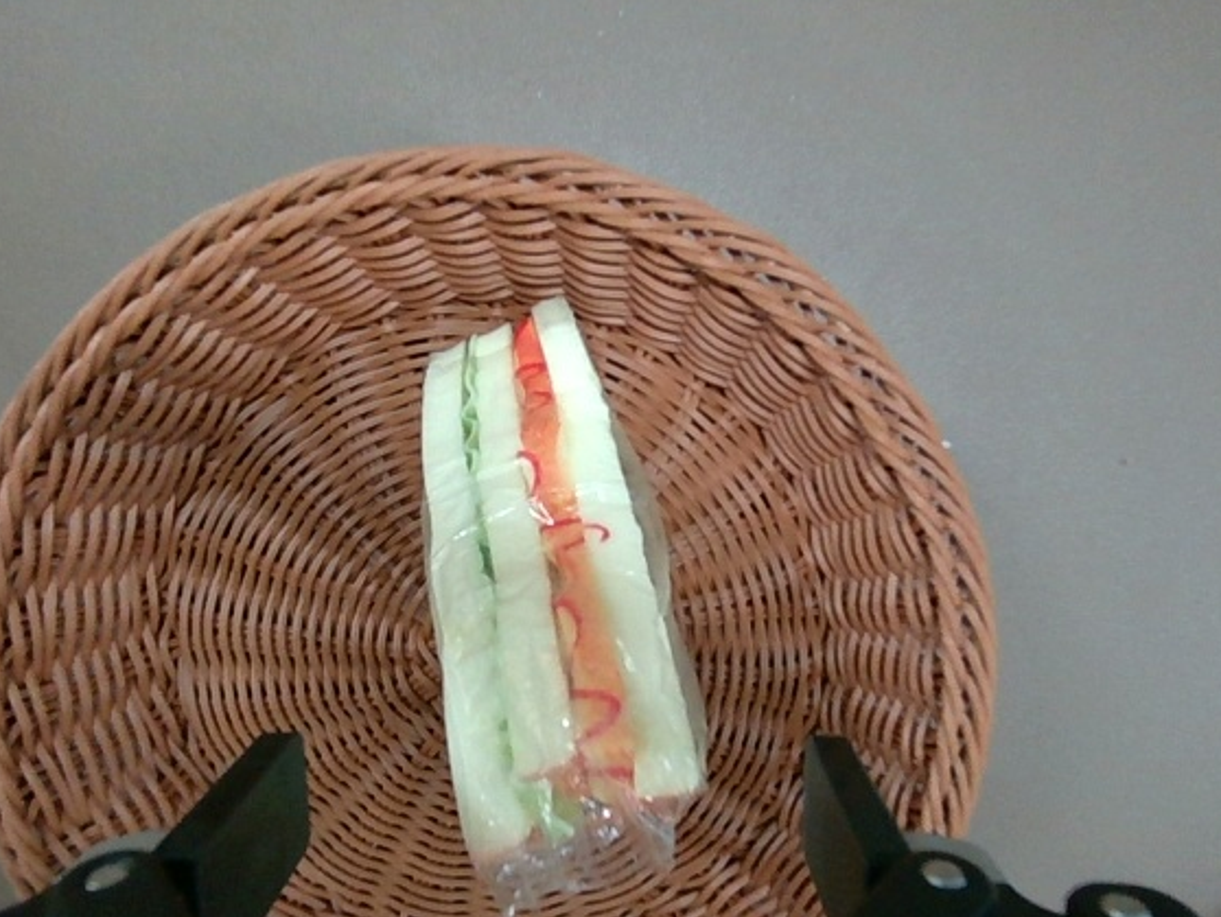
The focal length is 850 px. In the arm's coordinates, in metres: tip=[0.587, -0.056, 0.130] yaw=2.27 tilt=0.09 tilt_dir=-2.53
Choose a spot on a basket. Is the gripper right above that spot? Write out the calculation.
Basket: pixel (163, 489)
Spot straight below the gripper: (562, 749)
Gap right in the picture ≈ -0.133 m
Gap up in the picture ≈ 0.042 m
Picture right, in the arm's axes = (cos(yaw), sin(yaw)) = (cos(2.27), sin(2.27)) = (-0.644, 0.765)
Picture up, in the arm's axes = (-sin(yaw), cos(yaw)) = (-0.765, -0.644)
Move = gap right × picture right + gap up × picture up = -0.133 × (-0.644, 0.765) + 0.042 × (-0.765, -0.644) = (0.054, -0.129) m
New position = tip + move = (0.587, -0.056) + (0.054, -0.129) = (0.641, -0.185) m
Distance to move = √(0.054² + (-0.129)²) = 0.140 m
Lined up (within 0.02 m)? 0.140 ≥ 0.02, so no
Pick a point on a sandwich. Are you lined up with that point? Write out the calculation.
Sandwich: pixel (556, 620)
Spot straight below the gripper: (562, 749)
Gap right in the picture ≈ -0.002 m
Gap up in the picture ≈ 0.021 m
Picture right, in the arm's axes = (cos(yaw), sin(yaw)) = (cos(2.27), sin(2.27)) = (-0.644, 0.765)
Picture up, in the arm's axes = (-sin(yaw), cos(yaw)) = (-0.765, -0.644)
Move = gap right × picture right + gap up × picture up = -0.002 × (-0.644, 0.765) + 0.021 × (-0.765, -0.644) = (-0.015, -0.015) m
New position = tip + move = (0.587, -0.056) + (-0.015, -0.015) = (0.572, -0.071) m
Distance to move = √((-0.015)² + (-0.015)²) = 0.021 m
Lined up (within 0.02 m)? 0.021 ≥ 0.02, so no
